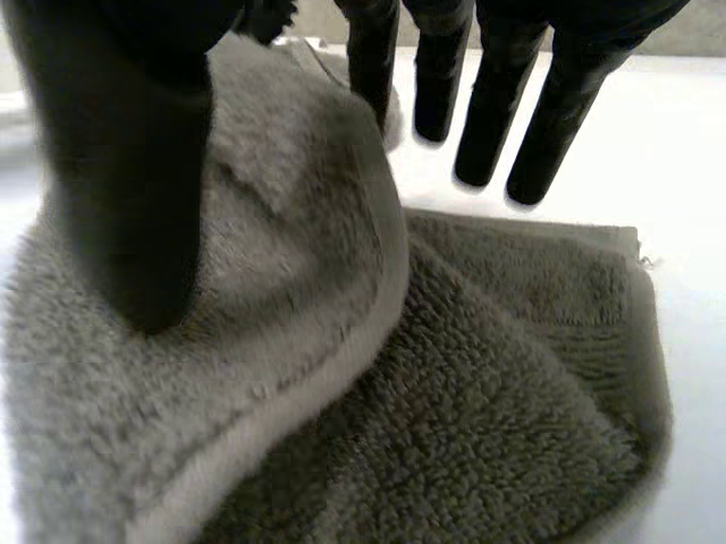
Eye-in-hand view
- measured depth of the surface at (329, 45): 83.3 cm
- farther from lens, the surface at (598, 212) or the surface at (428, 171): The surface at (428, 171)
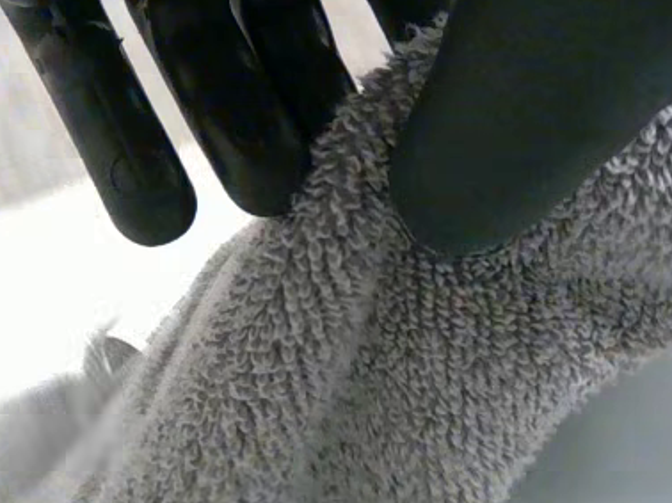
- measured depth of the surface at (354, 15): 70.6 cm
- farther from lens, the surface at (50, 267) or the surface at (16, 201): The surface at (16, 201)
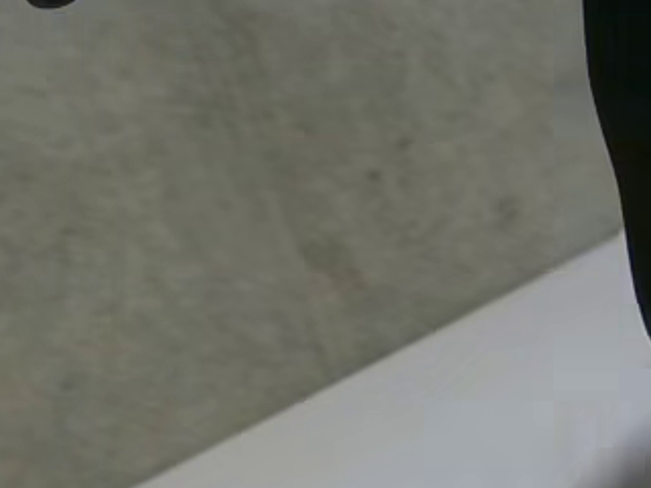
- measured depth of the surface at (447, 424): 56.6 cm
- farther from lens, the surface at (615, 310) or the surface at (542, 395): The surface at (615, 310)
